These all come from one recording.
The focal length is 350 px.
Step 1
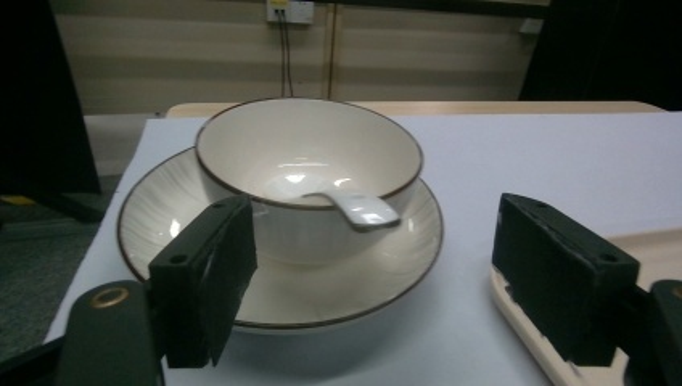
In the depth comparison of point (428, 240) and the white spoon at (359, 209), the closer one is the white spoon at (359, 209).
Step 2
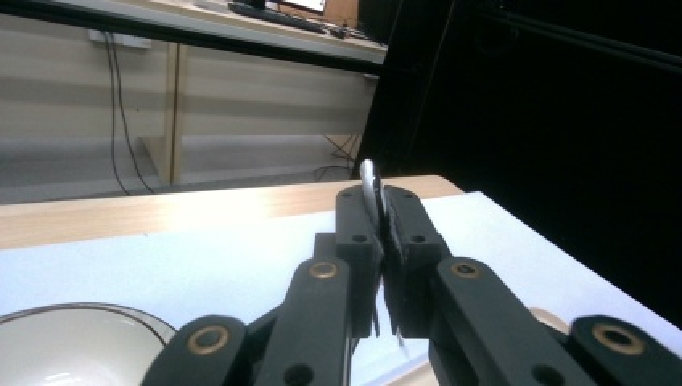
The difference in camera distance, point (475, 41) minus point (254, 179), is -33.9 cm.
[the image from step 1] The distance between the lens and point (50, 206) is 105.6 cm.
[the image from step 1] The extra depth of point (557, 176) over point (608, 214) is 4.5 cm.
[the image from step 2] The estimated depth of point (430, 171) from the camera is 162.9 cm.
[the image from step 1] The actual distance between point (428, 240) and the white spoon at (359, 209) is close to 9.3 cm.
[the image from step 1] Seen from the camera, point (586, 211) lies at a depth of 27.9 cm.
